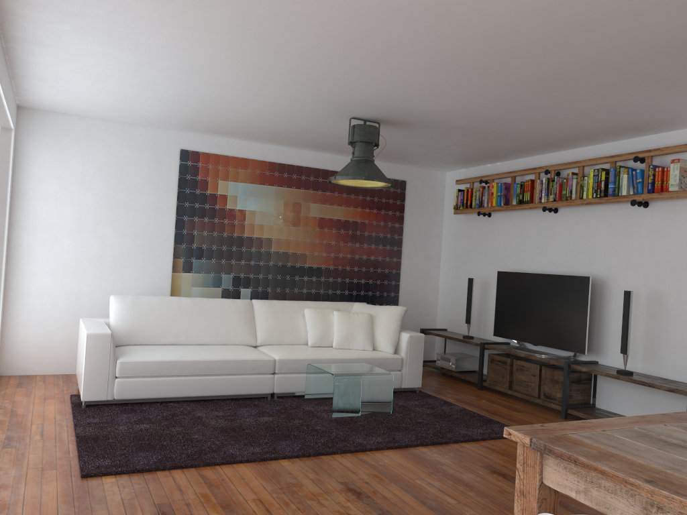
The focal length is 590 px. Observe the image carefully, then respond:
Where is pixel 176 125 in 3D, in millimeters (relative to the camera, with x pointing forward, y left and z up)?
(5896, 1652, 1313)

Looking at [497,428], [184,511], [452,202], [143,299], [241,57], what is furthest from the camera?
[452,202]

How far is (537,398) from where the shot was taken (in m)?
5.60

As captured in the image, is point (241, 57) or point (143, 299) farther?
point (143, 299)

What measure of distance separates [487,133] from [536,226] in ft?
4.44

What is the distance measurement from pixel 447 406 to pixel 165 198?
11.4 ft

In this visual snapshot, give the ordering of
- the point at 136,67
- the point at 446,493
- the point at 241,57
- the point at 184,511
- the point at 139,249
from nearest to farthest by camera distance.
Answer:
the point at 184,511 → the point at 446,493 → the point at 241,57 → the point at 136,67 → the point at 139,249

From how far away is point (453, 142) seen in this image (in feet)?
19.3

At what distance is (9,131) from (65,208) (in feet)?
2.71

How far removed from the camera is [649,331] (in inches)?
196

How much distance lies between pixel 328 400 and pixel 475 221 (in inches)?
119

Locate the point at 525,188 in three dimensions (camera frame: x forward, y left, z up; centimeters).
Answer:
(615, -188, 72)

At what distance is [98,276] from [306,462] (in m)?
3.27

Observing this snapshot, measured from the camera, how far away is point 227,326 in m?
5.57

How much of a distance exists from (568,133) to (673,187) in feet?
3.23

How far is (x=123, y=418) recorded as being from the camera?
4.31 metres

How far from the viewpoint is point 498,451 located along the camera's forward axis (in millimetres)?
4167

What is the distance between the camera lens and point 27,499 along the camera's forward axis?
9.50 ft

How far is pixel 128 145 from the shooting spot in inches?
235

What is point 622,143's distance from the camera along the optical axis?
532 cm

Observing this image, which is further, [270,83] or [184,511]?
[270,83]

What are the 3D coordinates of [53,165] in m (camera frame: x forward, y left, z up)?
(5.67, 2.77, 0.87)

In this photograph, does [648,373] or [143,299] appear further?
[143,299]
